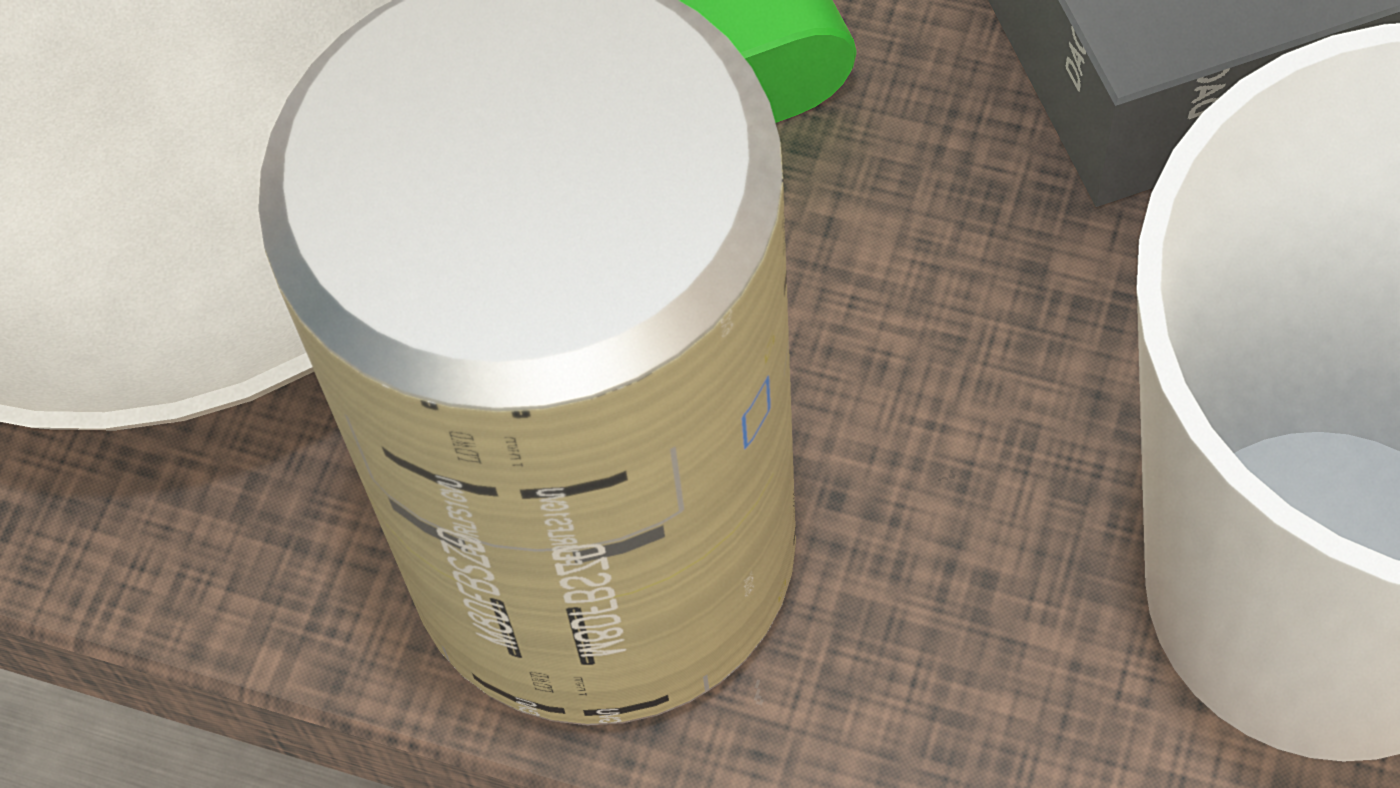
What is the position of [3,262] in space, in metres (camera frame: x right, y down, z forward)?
(-0.128, -0.024, 0.420)

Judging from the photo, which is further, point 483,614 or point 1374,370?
point 1374,370

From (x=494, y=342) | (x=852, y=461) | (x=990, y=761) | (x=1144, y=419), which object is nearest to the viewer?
(x=494, y=342)

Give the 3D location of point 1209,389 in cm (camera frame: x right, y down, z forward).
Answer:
(8.1, -0.1, 36.4)

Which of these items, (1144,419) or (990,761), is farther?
(990,761)

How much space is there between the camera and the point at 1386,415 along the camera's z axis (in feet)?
1.25

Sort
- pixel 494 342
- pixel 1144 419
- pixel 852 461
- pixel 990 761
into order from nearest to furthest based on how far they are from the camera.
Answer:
1. pixel 494 342
2. pixel 1144 419
3. pixel 990 761
4. pixel 852 461

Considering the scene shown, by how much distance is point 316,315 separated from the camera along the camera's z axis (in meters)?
0.28

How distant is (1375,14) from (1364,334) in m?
0.06

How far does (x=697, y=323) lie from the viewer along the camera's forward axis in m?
0.27

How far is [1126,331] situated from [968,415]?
33mm

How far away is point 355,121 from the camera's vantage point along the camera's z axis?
0.29 m

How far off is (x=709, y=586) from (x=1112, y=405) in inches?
3.81

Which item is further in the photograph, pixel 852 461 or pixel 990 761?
pixel 852 461

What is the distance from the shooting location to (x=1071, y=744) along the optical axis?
37.1 centimetres

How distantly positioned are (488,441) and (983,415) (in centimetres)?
14.1

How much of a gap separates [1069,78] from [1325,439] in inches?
3.07

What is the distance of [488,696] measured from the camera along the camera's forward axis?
380mm

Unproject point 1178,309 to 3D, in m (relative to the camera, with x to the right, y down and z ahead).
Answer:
(0.069, -0.012, 0.329)

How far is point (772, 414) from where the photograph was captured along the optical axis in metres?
0.32

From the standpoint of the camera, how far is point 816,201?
421 mm

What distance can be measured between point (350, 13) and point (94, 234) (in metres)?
0.06

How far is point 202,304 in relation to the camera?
41.3 centimetres
